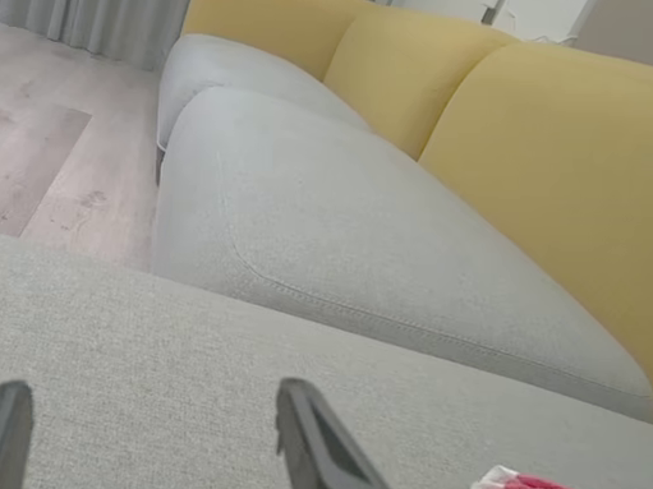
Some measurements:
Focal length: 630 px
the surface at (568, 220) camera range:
117 cm
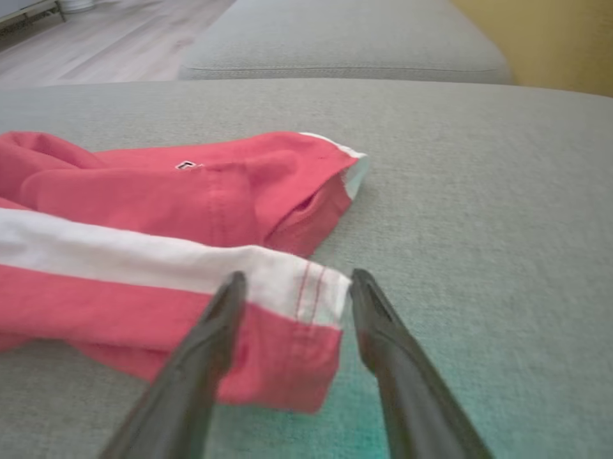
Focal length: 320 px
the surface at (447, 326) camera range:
13 cm
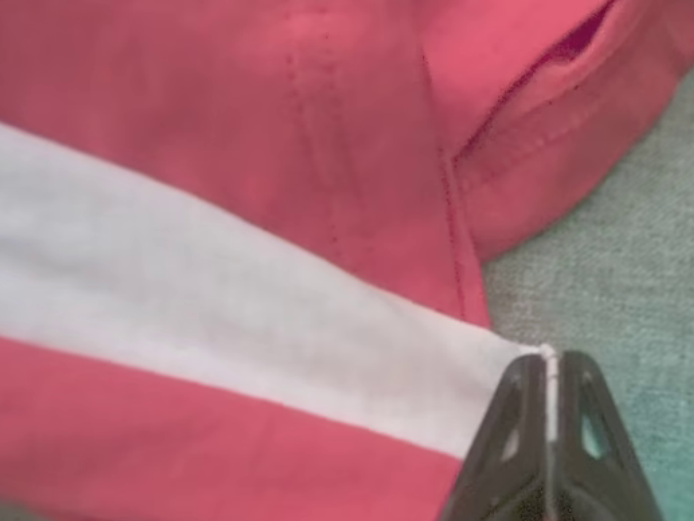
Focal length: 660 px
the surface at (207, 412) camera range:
10 cm
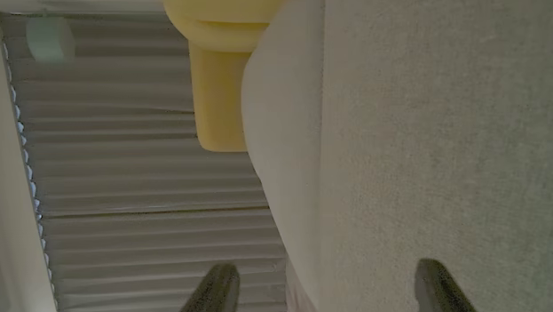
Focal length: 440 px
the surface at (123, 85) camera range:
378 cm
